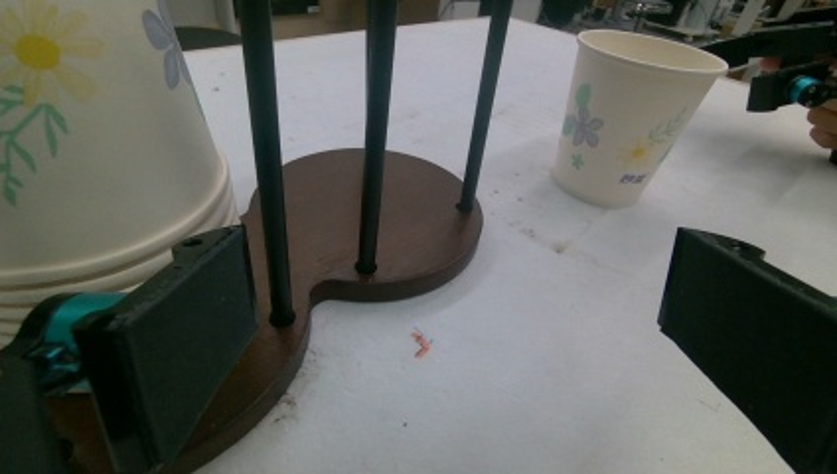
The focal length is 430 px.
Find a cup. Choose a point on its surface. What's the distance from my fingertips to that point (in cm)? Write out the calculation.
Where the fingertips would meet: pixel (455, 264), depth: about 11.4 cm
Cup: pixel (644, 76), depth: about 19.6 cm
Ahead = object depth - fingertip depth = 19.6 - 11.4 = 8.2 cm
Right of the fingertips: about 9.4 cm
Down from the fingertips: about -8.1 cm
Distance = sqrt(ahead^2 + right^2 + down^2) = sqrt(8.2^2 + 9.4^2 + (-8.1)^2) = 14.9 cm
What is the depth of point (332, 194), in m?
0.204
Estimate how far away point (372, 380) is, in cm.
14.1
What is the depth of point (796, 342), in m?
0.064
